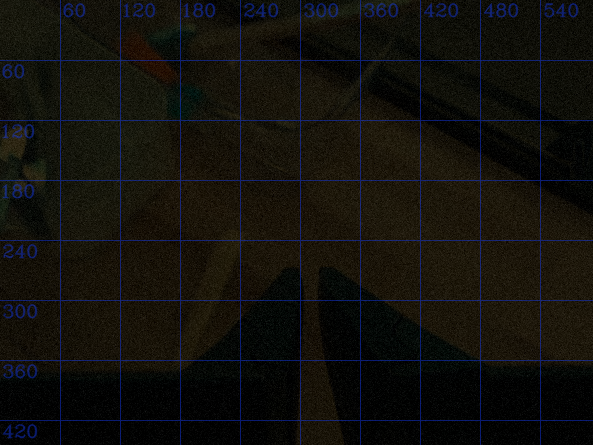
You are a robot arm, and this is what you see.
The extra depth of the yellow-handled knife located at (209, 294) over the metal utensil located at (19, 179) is 1.9 inches.
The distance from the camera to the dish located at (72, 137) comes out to 13.7 inches.
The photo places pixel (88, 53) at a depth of 12.3 inches.
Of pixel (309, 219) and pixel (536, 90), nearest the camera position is pixel (309, 219).
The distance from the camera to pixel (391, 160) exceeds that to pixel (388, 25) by 2.3 inches.
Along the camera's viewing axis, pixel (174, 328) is 11.4 inches out.
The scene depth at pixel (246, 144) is 14.3 inches.
